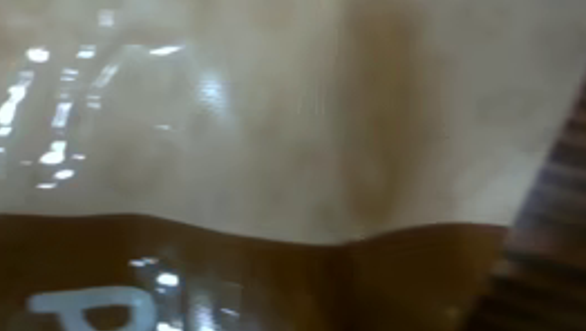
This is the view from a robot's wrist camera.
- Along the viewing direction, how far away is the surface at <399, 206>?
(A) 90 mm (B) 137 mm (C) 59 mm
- A
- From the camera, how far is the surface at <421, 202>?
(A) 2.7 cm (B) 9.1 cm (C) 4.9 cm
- B
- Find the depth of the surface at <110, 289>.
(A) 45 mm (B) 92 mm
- B
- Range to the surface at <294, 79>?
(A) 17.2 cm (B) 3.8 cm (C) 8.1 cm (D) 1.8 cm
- C
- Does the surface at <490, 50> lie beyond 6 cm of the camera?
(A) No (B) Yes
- B
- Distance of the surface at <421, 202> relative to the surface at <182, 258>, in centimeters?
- 2.9 cm.
